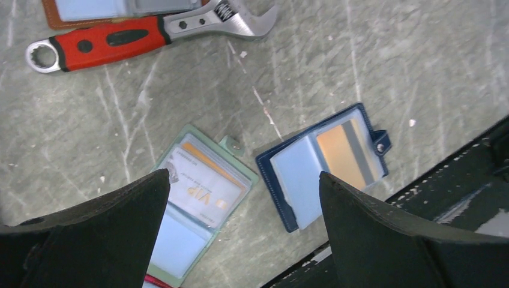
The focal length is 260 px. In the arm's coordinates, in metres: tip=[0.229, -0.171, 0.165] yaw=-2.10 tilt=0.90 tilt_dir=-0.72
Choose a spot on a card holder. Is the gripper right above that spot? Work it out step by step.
Card holder: at (338, 147)
Going straight down, the gripper lands at: (219, 160)
Offset right in the picture ≈ 0.141 m
Offset up in the picture ≈ 0.016 m
Picture right, in the arm's axes = (cos(yaw), sin(yaw)) = (cos(-2.10), sin(-2.10)) = (-0.505, -0.863)
Picture up, in the arm's axes = (-sin(yaw), cos(yaw)) = (0.863, -0.505)
Move = offset right × picture right + offset up × picture up = 0.141 × (-0.505, -0.863) + 0.016 × (0.863, -0.505) = (-0.057, -0.130) m
Target = tip + move = (0.229, -0.171) + (-0.057, -0.130) = (0.172, -0.301) m
Distance to move = √((-0.057)² + (-0.130)²) = 0.142 m
Lined up (within 0.02 m)? 0.142 ≥ 0.02, so no
